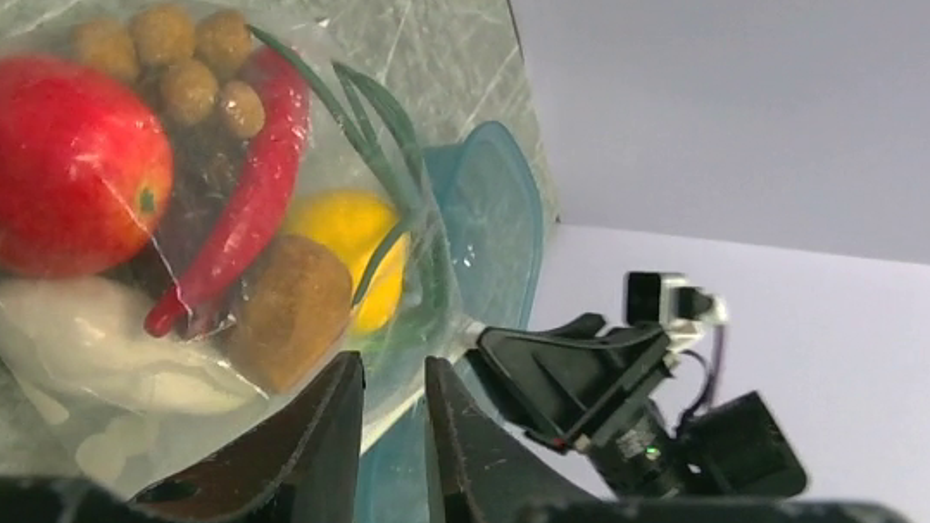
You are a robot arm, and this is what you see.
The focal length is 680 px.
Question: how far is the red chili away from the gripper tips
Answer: 15.3 centimeters

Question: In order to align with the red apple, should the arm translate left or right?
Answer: left

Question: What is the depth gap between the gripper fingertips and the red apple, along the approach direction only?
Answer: 9.0 centimeters

